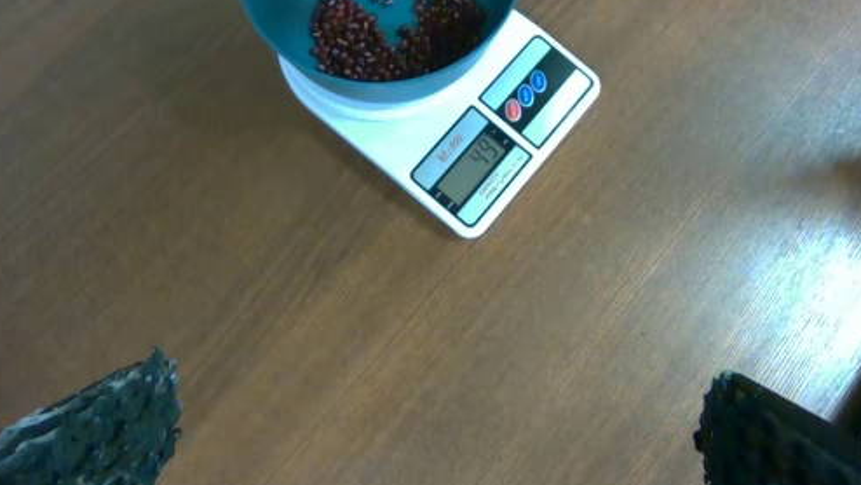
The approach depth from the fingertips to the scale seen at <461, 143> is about 12 inches.
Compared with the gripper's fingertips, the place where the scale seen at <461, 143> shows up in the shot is higher.
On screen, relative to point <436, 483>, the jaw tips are higher.
